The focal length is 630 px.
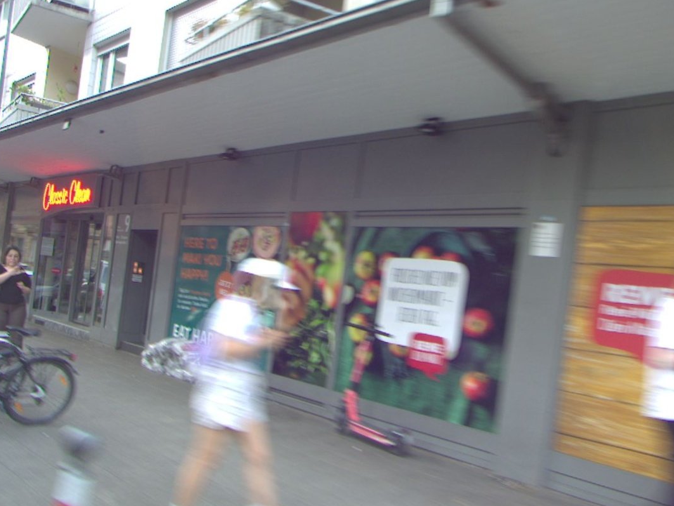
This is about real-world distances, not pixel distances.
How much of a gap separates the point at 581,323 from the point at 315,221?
12.5 feet

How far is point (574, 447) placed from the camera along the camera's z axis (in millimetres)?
5330

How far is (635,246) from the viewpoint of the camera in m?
5.27

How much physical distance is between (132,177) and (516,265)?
8609 mm

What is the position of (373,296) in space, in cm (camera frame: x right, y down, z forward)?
(42, 50, 730)

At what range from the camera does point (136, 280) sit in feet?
39.7

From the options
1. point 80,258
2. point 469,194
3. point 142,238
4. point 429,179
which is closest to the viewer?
point 469,194

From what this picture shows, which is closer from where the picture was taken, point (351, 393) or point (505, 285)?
point (505, 285)

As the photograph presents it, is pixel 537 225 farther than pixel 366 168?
No

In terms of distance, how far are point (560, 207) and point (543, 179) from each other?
13.0 inches

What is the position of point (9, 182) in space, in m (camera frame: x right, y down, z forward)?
(-8.83, -1.79, 17.33)

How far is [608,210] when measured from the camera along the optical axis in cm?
547

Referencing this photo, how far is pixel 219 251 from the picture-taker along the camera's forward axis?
971 cm

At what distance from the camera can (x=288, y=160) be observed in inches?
347

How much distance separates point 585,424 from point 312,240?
4.12 meters

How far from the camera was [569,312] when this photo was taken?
17.9ft

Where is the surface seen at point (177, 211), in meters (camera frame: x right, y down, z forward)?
(-2.70, -0.67, 10.77)

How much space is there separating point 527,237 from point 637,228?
97 cm

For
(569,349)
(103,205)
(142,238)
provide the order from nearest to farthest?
(569,349) → (142,238) → (103,205)

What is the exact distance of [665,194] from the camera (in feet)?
16.9

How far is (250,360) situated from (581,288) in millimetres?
3272

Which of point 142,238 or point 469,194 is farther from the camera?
point 142,238

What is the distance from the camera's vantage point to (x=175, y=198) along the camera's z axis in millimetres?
10963
